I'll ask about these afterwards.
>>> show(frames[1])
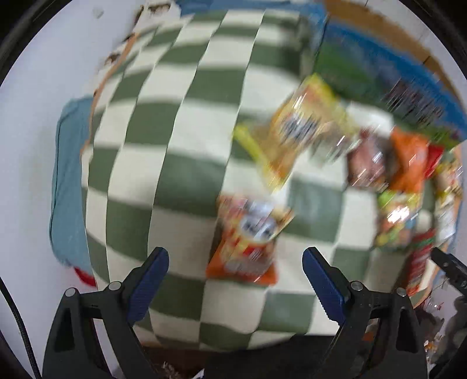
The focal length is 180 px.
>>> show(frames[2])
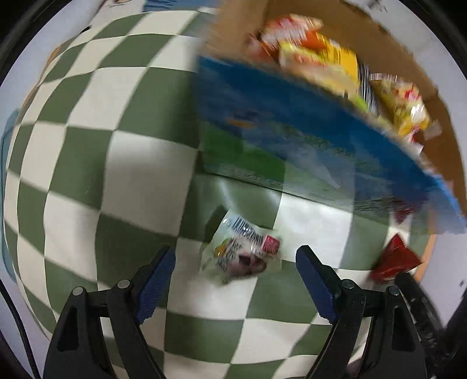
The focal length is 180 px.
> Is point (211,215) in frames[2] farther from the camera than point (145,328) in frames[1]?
No.
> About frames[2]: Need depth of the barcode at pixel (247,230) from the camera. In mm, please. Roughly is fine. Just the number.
134
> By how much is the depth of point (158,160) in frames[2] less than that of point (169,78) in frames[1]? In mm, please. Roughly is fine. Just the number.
70
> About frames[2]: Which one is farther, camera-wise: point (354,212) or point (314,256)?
point (354,212)
